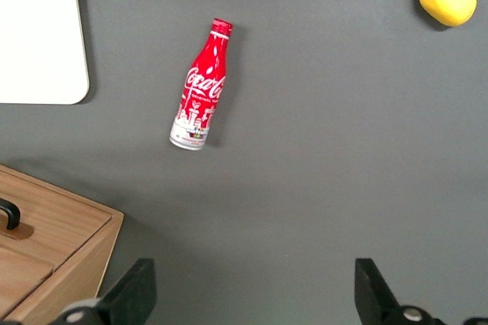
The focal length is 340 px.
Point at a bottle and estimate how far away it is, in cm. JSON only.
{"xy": [207, 73], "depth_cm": 46.0}
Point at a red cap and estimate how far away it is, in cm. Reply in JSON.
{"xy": [220, 26], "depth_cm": 45.9}
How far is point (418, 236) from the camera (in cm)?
58.1
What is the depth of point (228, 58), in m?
0.503
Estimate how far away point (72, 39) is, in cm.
49.3
